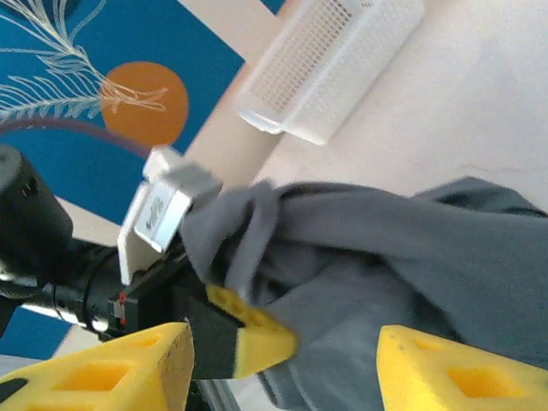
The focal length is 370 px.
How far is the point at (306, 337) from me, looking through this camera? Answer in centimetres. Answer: 21.3 cm
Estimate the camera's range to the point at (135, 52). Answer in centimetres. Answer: 64.9 cm
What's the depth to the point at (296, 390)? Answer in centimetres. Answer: 22.4 cm
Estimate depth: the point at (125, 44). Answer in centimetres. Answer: 63.9 cm
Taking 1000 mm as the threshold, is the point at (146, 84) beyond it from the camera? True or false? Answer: false
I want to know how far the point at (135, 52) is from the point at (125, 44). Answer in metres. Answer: 0.019 m
